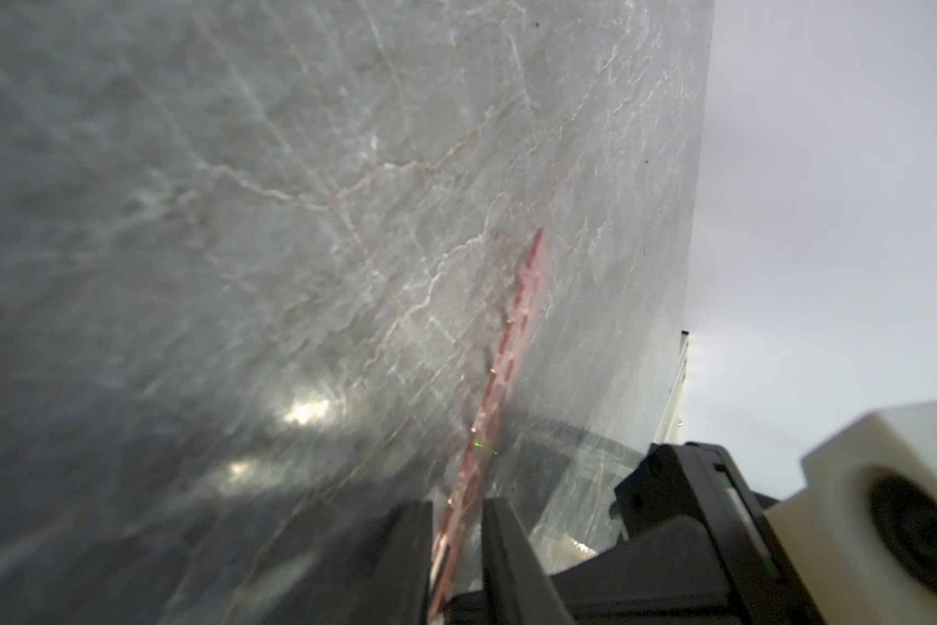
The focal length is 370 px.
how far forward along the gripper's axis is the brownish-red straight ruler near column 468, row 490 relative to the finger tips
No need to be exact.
2 centimeters
